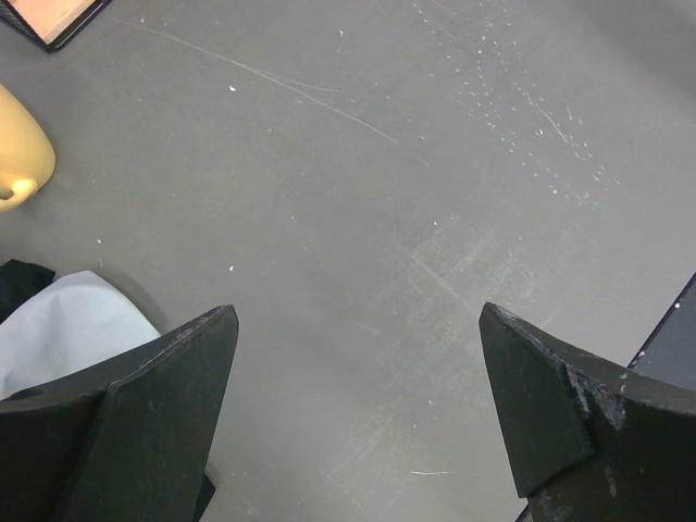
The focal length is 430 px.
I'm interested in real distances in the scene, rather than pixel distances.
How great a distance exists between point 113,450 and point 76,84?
0.391 meters

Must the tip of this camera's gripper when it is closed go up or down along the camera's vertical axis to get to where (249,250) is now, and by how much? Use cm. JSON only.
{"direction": "up", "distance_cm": 2.8}

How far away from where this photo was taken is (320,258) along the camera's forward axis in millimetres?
341

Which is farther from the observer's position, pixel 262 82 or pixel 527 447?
pixel 262 82

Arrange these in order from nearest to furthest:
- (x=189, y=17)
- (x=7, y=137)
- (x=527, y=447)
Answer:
(x=527, y=447) < (x=7, y=137) < (x=189, y=17)

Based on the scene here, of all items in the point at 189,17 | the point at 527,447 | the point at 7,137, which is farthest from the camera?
the point at 189,17

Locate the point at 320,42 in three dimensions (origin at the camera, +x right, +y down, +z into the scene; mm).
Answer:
(-30, -199, 384)

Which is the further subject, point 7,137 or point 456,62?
point 456,62

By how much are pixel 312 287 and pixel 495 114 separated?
0.225 m

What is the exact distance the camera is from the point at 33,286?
0.299 meters

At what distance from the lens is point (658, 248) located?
14.19 inches

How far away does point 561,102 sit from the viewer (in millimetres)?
386

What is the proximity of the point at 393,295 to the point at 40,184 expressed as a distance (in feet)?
0.953

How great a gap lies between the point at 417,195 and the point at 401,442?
0.196m

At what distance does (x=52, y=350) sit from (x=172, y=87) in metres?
0.232

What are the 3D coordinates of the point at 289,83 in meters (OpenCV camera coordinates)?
(-0.056, -0.158, 0.374)

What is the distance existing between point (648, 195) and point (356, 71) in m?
0.282

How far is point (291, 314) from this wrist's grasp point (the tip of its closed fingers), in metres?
0.188

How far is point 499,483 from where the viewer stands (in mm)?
312

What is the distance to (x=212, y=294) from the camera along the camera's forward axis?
329 millimetres

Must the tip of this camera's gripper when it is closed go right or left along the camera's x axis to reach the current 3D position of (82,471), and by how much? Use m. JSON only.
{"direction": "left", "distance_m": 0.045}

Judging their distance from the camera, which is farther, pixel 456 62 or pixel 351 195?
pixel 456 62

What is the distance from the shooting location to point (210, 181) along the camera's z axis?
0.349 metres

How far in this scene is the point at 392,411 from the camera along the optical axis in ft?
1.045

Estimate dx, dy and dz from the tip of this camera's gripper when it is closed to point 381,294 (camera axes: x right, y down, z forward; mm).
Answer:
(21, 7, 188)

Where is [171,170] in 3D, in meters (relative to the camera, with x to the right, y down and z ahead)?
(-0.151, -0.076, 0.349)

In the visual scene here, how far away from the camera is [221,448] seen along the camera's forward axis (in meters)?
0.305
